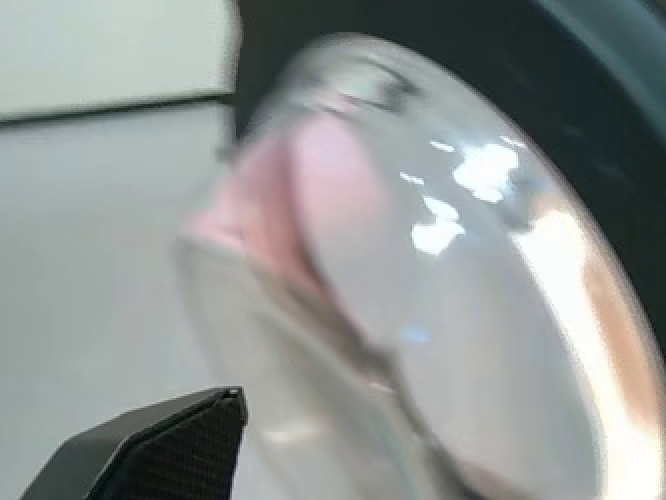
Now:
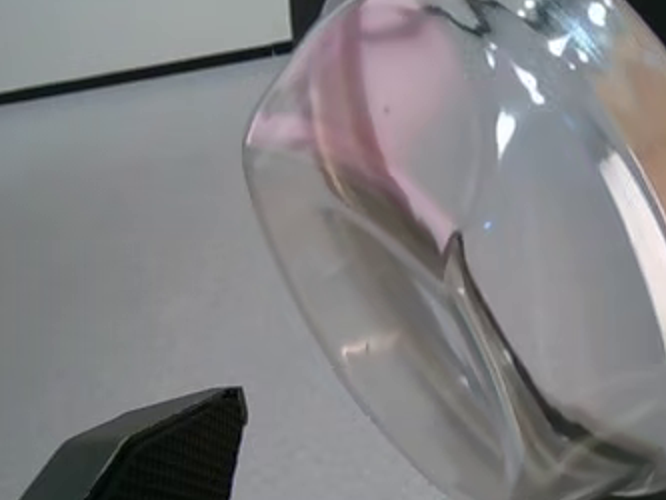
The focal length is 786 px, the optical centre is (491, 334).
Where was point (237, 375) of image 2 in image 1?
hidden
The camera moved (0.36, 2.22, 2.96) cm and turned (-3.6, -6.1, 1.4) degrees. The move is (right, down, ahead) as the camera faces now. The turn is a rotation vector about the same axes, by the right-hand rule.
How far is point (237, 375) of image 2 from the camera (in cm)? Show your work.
Match in image 1: hidden, so can't triangulate
Depth by eye: about 104.0 cm
